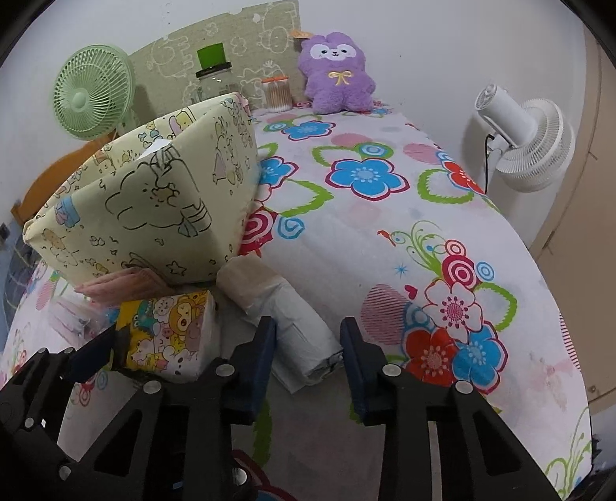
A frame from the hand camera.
Operator: How far back from the lens is the surface at (344, 384)?
Robot: 10.6 centimetres.
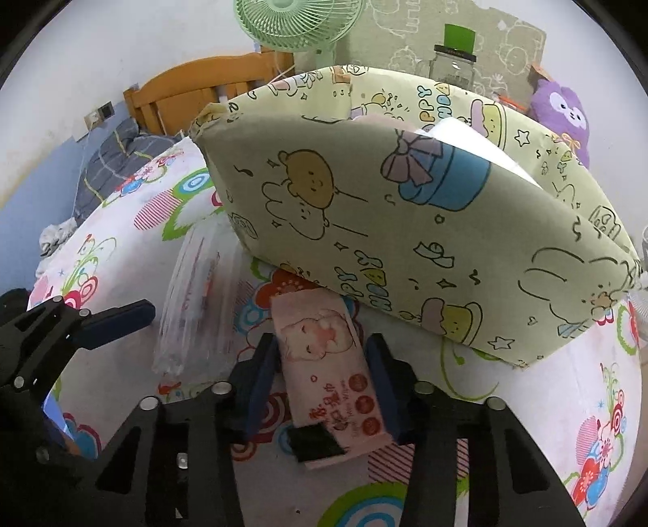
Operator: How far back from the lens is the surface at (332, 209)?
Robot: 8.5 centimetres.
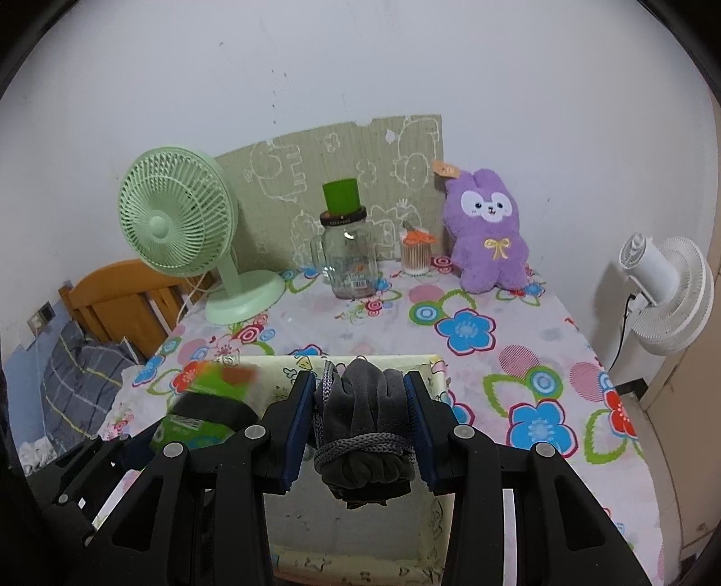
Operator: How far back from the lens is the surface at (421, 237)?
Robot: 43.1 centimetres.
